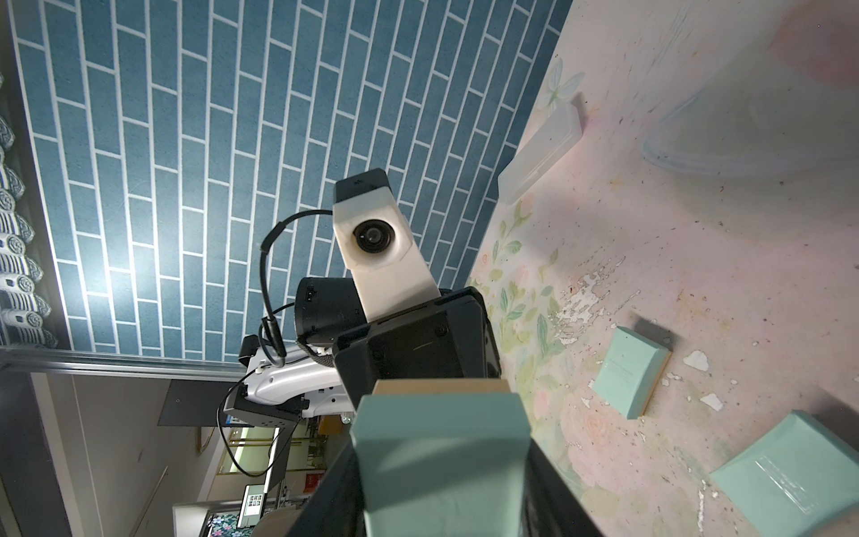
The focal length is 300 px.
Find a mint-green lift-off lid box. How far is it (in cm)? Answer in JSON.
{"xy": [633, 362], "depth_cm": 32.1}
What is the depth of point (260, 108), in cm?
54.6
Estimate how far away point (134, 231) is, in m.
0.580
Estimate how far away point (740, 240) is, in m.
0.279
